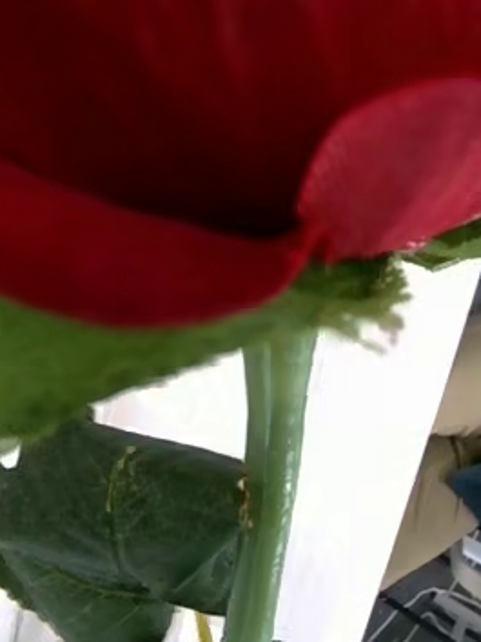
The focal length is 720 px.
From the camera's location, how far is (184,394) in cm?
23.9

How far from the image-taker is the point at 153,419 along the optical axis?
24.2cm

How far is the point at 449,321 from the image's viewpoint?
201 mm

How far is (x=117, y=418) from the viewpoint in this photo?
242 mm

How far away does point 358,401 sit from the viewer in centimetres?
20.4
